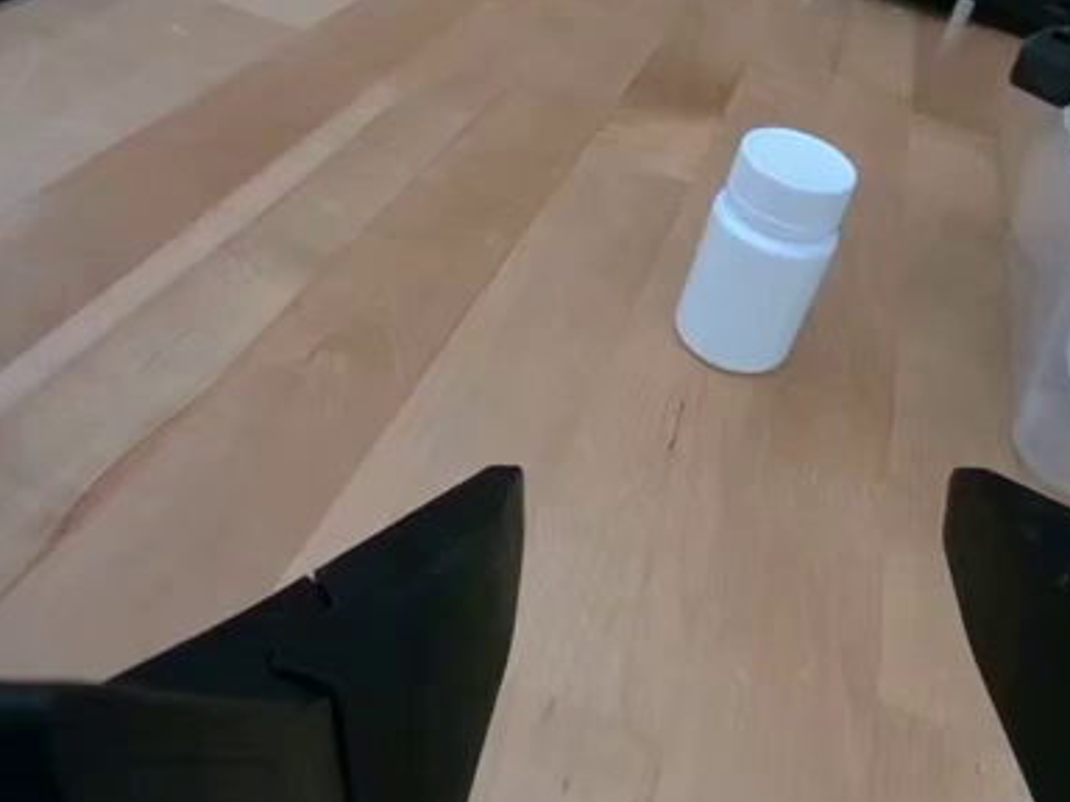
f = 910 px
i wonder if the bottle at column 770, row 240 is wider than 2 cm
(Y/N)
Y
What gripper opening do I need for the white cap at column 795, row 176? A rough figure will do.
4 cm
Can you measure the white cap at column 795, row 176 to the bottle at column 770, row 240? A rough figure will do.
2 cm
Work out how long the bottle at column 770, row 240 is. A rough figure will do.
8 cm
What depth would a depth sensor at the camera report for the white cap at column 795, row 176? A rough figure will do.
26 cm
